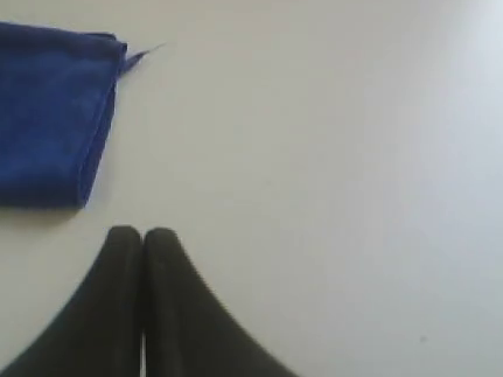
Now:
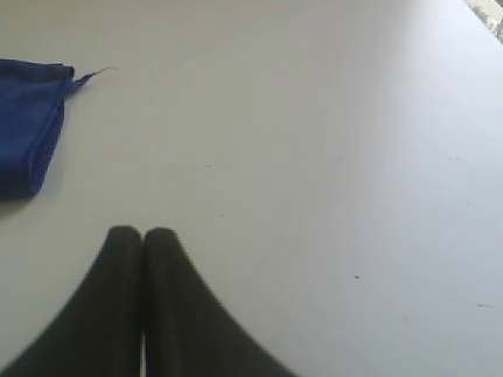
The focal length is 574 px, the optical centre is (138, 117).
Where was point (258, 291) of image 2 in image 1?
[315, 349]
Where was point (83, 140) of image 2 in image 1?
[134, 135]
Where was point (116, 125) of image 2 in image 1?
[169, 117]
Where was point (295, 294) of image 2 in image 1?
[355, 357]
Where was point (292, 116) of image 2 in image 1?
[365, 118]
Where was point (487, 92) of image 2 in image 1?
out of view
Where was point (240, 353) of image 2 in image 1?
on the gripper
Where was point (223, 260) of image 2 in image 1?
[280, 306]
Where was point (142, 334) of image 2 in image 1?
on the gripper
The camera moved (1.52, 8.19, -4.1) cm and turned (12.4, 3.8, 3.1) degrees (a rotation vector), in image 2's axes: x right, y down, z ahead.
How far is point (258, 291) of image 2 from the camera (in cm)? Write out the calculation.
Same point in image 1: (315, 349)
Lens distortion: small
With the camera's turn undone = (315, 349) rotated by (-12.4, -3.8, -3.1) degrees = (309, 493)
Disparity in y = 493 - 291 = 202 px
Pixels from centre = 493 - 117 = 376 px
Depth = (focal length * move down - pixels from centre * move ahead) / disparity = (574 * 8.19 - 376 * (-4.1)) / 202 = (4701.06 - (-1541.6)) / 202 = 6242.66 / 202 = 30.9 cm
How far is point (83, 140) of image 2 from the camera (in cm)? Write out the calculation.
Same point in image 1: (134, 135)
Lens distortion: small
With the camera's turn undone = (134, 135) rotated by (-12.4, -3.8, -3.1) degrees = (99, 264)
Disparity in y = 264 - 140 = 124 px
Pixels from centre = 264 - 117 = 147 px
Depth = (focal length * move down - pixels from centre * move ahead) / disparity = (574 * 8.19 - 147 * (-4.1)) / 124 = (4701.06 - (-602.7)) / 124 = 5303.76 / 124 = 42.8 cm
